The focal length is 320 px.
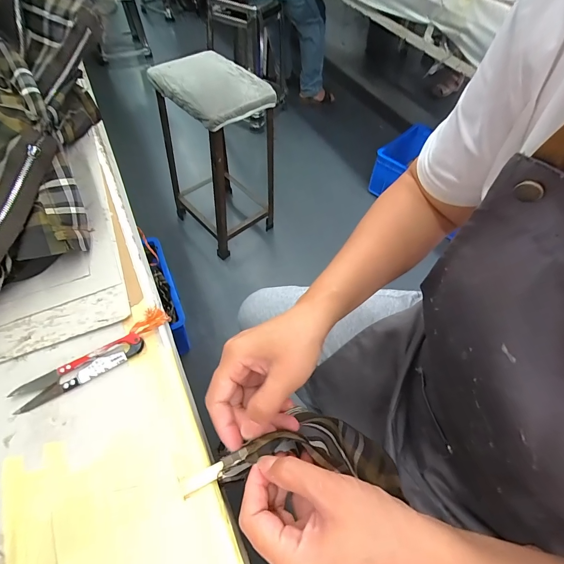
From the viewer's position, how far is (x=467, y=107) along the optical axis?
0.850ft

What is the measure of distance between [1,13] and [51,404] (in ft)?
1.498

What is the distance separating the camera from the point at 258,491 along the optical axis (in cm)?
21.4

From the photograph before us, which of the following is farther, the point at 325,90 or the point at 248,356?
the point at 325,90

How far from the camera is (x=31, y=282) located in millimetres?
313

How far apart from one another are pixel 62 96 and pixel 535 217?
0.491 m

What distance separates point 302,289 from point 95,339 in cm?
36.0

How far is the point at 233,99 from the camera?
87.4 centimetres

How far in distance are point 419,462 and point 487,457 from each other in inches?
6.64

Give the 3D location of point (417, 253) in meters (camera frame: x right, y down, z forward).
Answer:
(0.143, -0.029, 0.349)

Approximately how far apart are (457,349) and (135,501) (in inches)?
10.67

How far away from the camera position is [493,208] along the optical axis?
22.0 cm

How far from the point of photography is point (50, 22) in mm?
390

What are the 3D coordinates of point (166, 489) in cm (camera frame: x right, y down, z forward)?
(-8.2, 14.7, 22.2)

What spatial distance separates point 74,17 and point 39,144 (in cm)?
20.5

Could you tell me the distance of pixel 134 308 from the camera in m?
0.305

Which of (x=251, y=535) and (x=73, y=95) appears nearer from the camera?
(x=251, y=535)

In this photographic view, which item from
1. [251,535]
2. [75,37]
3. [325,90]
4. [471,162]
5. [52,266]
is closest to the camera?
[251,535]

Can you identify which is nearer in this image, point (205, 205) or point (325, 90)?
point (205, 205)

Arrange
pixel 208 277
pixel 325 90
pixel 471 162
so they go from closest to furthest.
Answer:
pixel 471 162 → pixel 208 277 → pixel 325 90

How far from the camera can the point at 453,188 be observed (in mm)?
303

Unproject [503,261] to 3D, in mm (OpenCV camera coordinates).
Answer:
(148, -13, 223)

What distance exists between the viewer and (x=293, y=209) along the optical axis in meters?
1.432
